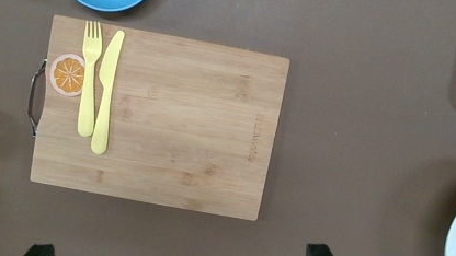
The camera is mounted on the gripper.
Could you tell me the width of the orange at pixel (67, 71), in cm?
around 4.7 cm
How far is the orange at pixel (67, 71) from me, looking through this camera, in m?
around 0.581 m
